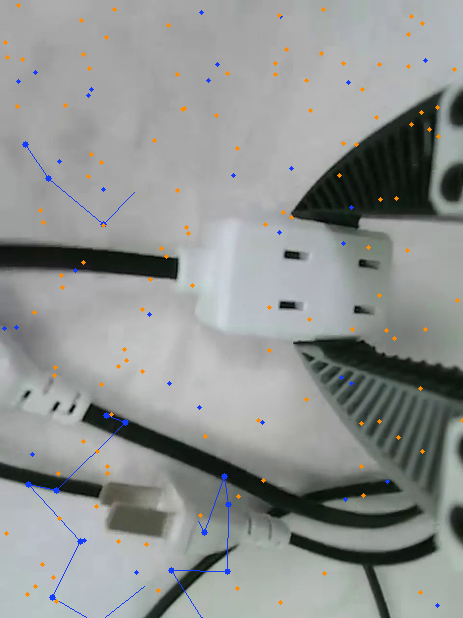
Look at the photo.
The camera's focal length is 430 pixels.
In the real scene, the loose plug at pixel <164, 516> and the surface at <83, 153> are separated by 3.7 inches, point to point.
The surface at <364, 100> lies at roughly 5.1 inches from the camera.
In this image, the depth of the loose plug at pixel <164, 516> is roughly 4.4 inches.
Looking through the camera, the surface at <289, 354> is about 5.3 inches away.
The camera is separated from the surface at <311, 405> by 5.4 inches.
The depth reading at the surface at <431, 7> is 5.3 inches.
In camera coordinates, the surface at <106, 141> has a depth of 4.4 inches.
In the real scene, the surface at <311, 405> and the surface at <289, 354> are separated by 0.7 inches, point to point.
